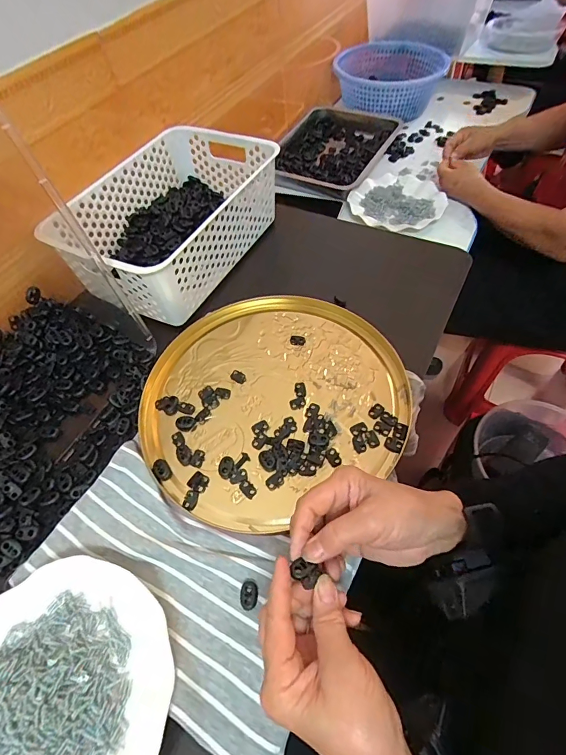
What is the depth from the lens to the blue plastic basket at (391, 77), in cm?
102.9
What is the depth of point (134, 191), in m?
0.532
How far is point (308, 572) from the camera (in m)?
0.298
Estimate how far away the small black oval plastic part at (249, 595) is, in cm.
35.1
